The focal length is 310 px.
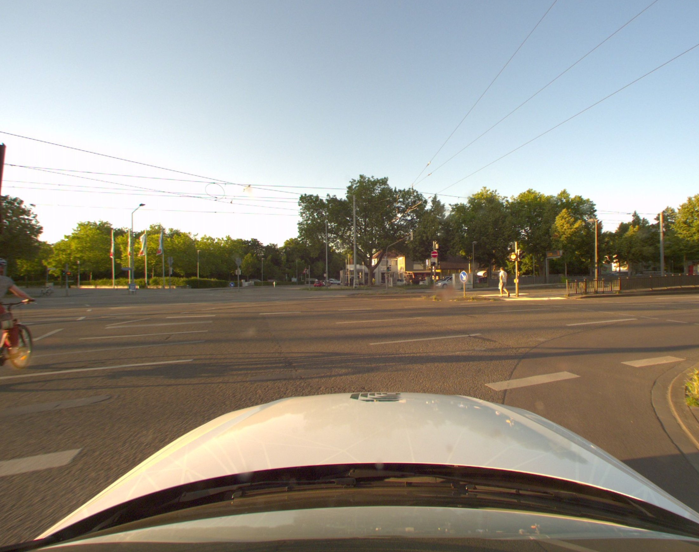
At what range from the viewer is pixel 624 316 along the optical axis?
8868mm

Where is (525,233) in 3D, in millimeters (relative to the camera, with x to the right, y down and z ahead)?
(30755, -7416, 51420)

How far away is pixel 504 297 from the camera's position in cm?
1544

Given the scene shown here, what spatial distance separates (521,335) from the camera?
6589 mm

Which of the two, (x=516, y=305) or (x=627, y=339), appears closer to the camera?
(x=627, y=339)

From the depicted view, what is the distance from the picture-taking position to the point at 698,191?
20.9 meters

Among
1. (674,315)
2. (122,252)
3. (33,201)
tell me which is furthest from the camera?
(122,252)

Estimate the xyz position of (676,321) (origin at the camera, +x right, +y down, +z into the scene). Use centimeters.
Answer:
(905, 125, 787)

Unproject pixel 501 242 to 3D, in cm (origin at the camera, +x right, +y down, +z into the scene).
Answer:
(2110, -461, 4107)

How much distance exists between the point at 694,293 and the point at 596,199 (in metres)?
41.9

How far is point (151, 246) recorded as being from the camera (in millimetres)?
65373

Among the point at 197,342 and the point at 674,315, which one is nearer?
the point at 197,342

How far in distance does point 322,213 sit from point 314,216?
442 cm

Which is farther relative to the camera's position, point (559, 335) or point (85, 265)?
point (85, 265)

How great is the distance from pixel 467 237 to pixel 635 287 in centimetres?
3201

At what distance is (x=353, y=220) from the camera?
152ft

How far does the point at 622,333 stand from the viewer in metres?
6.60

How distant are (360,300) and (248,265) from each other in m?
59.1

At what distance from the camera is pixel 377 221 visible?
151 ft

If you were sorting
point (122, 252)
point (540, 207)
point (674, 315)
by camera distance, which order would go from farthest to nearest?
point (122, 252)
point (540, 207)
point (674, 315)

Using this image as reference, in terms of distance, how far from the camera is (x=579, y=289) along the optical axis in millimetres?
17072

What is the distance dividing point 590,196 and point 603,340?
5877 centimetres

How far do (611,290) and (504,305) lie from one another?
10.9 metres
